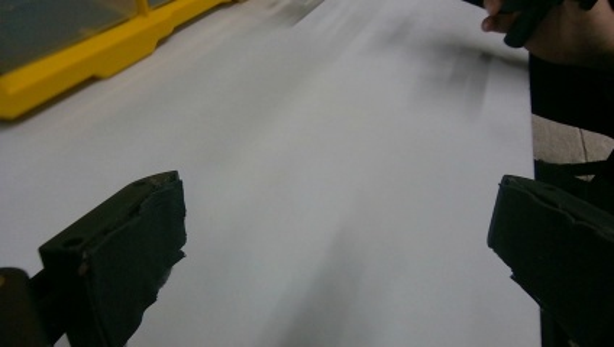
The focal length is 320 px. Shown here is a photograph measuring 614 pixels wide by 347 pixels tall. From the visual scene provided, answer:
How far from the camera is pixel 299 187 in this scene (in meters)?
0.206

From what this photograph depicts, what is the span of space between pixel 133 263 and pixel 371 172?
0.182 meters

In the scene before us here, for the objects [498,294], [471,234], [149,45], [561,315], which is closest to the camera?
[561,315]

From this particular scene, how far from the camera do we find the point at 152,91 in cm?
23.7

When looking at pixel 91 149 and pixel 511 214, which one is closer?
pixel 511 214

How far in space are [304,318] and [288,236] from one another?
46 millimetres

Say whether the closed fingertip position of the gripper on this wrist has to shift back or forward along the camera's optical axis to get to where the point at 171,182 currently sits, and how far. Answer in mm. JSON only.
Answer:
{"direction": "back", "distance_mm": 30}

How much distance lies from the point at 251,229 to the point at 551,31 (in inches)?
15.32

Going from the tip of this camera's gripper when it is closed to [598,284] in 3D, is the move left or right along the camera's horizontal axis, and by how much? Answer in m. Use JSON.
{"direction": "right", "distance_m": 0.047}

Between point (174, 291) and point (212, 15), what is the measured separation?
28.6cm

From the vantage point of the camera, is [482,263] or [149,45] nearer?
[482,263]

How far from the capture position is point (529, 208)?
7.5 centimetres

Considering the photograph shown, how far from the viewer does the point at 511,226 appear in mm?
80

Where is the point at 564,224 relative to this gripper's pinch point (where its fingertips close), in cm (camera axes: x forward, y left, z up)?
(-4.6, -4.6, -0.4)

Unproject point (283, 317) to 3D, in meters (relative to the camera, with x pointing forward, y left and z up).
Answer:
(0.154, 0.012, -0.071)

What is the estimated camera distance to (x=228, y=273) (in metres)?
0.162

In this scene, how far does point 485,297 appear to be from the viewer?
0.183 m

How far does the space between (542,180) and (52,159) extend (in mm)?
444

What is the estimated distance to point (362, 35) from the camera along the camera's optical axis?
36.4 centimetres

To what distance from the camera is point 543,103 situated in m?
1.293

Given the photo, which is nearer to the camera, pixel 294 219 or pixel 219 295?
pixel 219 295

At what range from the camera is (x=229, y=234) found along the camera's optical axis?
0.577ft

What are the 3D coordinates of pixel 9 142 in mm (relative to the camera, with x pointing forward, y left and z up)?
(185, 176, 19)

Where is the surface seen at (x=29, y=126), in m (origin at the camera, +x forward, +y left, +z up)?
(0.194, 0.173, 0.030)

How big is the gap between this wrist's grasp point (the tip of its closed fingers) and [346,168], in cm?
11.4

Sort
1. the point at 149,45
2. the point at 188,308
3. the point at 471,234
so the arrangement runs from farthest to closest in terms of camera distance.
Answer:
the point at 149,45 → the point at 471,234 → the point at 188,308

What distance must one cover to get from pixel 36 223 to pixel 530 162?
35.2cm
